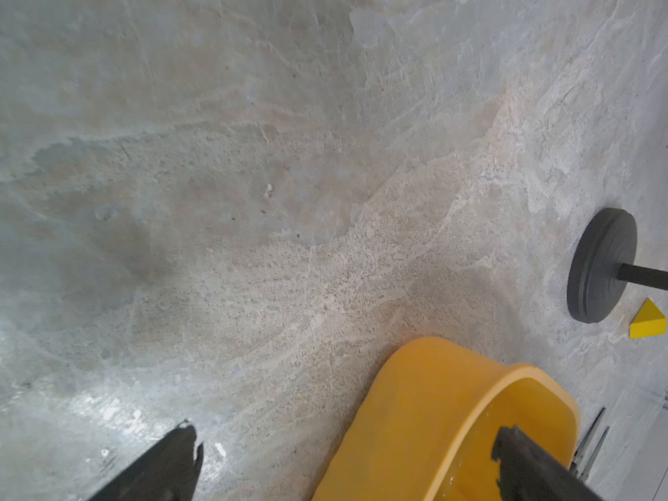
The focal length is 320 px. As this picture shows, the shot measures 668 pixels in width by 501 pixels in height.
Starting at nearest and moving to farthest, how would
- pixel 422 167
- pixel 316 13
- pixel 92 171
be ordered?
pixel 92 171
pixel 316 13
pixel 422 167

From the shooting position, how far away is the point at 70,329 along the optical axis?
0.109 m

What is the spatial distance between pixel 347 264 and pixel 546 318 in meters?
0.235

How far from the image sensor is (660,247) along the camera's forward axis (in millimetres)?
426

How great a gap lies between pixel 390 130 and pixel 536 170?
14.0 cm

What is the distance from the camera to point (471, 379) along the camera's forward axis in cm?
15.4

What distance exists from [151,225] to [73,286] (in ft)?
0.094

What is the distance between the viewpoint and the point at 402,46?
15.1 cm

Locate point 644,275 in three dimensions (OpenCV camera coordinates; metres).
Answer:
(0.286, 0.022, 0.280)

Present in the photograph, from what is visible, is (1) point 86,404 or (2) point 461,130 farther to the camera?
(2) point 461,130

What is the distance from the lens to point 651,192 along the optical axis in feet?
1.178

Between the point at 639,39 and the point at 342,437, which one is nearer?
the point at 342,437

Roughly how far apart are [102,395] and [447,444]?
137mm

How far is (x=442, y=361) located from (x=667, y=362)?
2.628 feet

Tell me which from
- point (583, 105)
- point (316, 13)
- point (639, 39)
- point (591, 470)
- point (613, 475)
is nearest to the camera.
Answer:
point (316, 13)

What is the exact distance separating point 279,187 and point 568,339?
13.66 inches

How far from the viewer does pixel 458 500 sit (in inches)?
9.16

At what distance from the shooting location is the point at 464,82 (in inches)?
6.87

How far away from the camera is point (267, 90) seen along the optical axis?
0.125 m

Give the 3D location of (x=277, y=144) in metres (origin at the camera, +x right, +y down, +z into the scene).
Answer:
(-0.022, -0.039, 0.131)

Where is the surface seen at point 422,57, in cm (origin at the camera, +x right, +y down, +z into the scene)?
(4.4, -8.8, 15.8)

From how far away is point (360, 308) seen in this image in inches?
6.68
